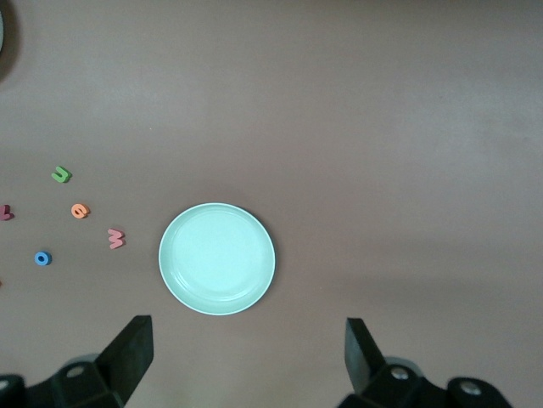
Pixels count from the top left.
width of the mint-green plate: 198 millimeters
